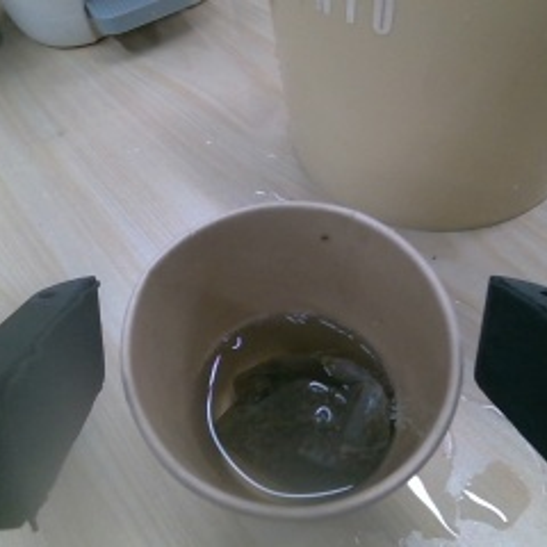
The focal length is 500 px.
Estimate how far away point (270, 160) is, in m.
0.253
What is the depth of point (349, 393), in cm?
14.5
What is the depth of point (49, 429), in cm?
7.7
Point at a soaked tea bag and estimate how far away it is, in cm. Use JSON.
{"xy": [304, 427], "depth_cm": 14.5}
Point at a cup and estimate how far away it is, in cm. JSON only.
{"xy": [288, 256], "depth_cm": 13.9}
